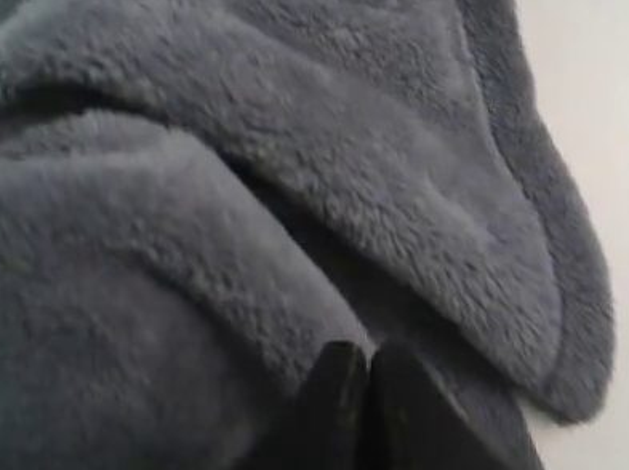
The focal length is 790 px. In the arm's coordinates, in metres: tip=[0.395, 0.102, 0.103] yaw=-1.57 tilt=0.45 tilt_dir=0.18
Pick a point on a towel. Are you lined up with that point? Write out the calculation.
Towel: at (192, 125)
Where the gripper would land: (387, 369)
Error right in the picture ≈ -0.044 m
Error up in the picture ≈ 0.060 m
Picture right, in the arm's axes = (cos(yaw), sin(yaw)) = (cos(-1.57), sin(-1.57)) = (0.001, -1.000)
Picture up, in the arm's axes = (-sin(yaw), cos(yaw)) = (1.000, 0.001)
Move = error right × picture right + error up × picture up = -0.044 × (0.001, -1.000) + 0.060 × (1.000, 0.001) = (0.060, 0.044) m
New position = tip + move = (0.395, 0.102) + (0.060, 0.044) = (0.455, 0.146) m
Distance to move = √(0.060² + 0.044²) = 0.074 m
Lined up (within 0.02 m)? 0.074 ≥ 0.02, so no
